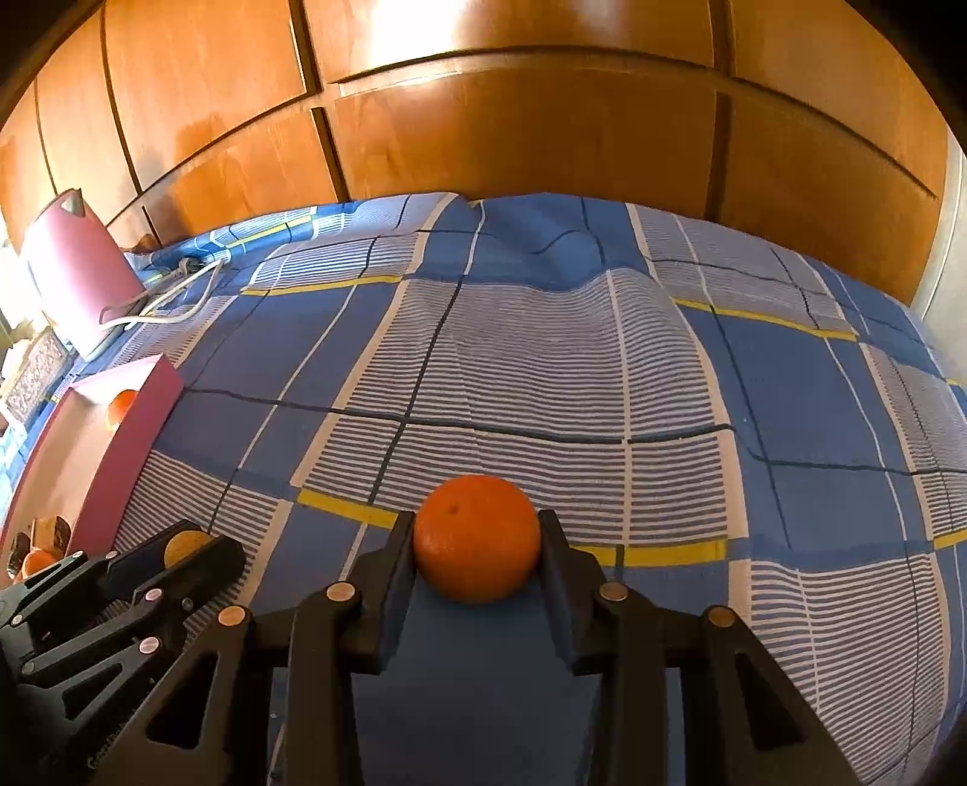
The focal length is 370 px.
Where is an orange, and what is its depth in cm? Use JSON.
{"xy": [478, 548], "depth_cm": 9.5}
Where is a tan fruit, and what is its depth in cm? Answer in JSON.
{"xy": [185, 545], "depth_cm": 10.8}
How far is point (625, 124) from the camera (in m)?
0.231
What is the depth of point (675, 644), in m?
0.063
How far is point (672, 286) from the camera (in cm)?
20.1
